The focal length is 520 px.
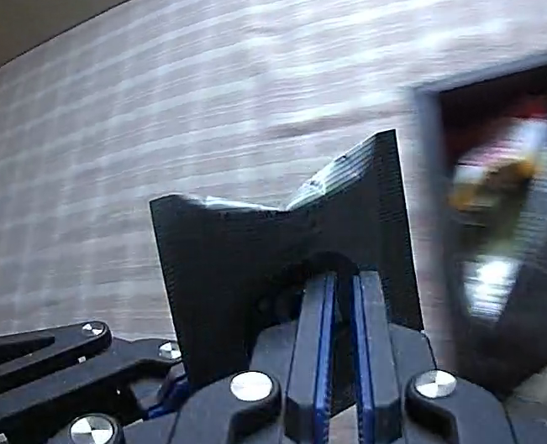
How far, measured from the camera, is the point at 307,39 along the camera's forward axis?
0.368m

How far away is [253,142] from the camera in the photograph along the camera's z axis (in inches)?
14.11

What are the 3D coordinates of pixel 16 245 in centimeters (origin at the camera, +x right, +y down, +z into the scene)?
(-24.9, 2.9, 45.9)

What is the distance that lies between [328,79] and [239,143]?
3.02 inches

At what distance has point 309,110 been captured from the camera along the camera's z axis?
345 millimetres

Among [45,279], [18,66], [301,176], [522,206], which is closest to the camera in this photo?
[522,206]

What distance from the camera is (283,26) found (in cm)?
38.4

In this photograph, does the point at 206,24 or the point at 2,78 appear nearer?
the point at 206,24

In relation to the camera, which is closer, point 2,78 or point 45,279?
point 45,279

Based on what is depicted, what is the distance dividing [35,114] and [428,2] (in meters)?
0.422

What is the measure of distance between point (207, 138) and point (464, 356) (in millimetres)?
252

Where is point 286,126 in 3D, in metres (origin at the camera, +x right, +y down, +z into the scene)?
(0.008, -0.065, 0.350)

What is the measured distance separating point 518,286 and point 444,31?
0.647ft

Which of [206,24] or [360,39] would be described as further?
[206,24]

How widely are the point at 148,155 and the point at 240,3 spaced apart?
0.153 m

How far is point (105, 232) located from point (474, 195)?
281mm

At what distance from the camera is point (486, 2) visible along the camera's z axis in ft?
1.014

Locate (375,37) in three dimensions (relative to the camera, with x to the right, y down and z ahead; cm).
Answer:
(7.0, -12.8, 34.0)

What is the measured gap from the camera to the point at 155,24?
0.469 meters

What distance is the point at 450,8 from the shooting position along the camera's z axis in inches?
12.60

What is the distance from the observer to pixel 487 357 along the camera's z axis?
0.192 metres

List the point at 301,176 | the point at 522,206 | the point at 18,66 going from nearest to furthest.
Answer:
the point at 522,206, the point at 301,176, the point at 18,66

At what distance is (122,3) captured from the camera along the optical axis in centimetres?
52.1
